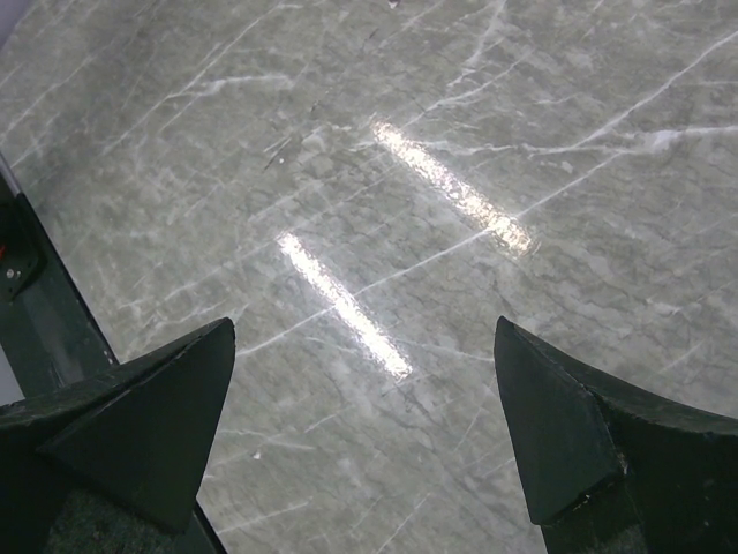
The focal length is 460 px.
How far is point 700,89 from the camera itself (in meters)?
0.27

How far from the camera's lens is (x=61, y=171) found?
1.720 feet

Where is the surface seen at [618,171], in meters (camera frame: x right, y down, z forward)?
(0.152, -0.065, 0.284)

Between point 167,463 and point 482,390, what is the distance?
22.9cm

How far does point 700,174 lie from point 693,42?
0.09 meters

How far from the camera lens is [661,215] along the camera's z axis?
0.888 feet

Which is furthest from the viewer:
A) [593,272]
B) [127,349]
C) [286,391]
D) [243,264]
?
[127,349]

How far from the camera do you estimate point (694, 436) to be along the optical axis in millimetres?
57

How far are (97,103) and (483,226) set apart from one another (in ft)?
1.55

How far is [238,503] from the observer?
36.1 centimetres

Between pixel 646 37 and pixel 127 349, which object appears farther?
pixel 127 349

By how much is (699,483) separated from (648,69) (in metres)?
0.31

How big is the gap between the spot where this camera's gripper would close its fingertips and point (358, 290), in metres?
0.20

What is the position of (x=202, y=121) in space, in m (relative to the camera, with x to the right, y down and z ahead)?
(-0.172, -0.149, 0.440)

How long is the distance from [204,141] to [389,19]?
20.5 centimetres

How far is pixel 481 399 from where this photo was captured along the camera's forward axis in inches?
11.70

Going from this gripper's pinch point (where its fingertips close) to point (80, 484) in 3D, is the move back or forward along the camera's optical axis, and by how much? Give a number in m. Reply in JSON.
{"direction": "back", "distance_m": 0.075}

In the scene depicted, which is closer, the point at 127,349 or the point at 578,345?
the point at 578,345

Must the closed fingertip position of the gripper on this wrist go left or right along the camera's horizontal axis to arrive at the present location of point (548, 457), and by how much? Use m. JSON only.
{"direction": "right", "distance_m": 0.044}

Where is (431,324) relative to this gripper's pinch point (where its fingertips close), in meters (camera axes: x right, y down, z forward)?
(0.043, 0.017, 0.169)

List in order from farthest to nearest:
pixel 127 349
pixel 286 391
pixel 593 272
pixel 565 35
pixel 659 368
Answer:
1. pixel 127 349
2. pixel 286 391
3. pixel 565 35
4. pixel 593 272
5. pixel 659 368

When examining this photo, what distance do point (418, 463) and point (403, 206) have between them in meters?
0.18

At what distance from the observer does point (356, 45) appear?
0.38 meters

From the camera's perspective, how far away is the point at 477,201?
31.8cm

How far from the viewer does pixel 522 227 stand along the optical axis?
30.3 cm

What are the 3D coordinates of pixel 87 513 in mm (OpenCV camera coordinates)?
(-49, 40, 76)

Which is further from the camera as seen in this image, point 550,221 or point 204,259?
point 204,259
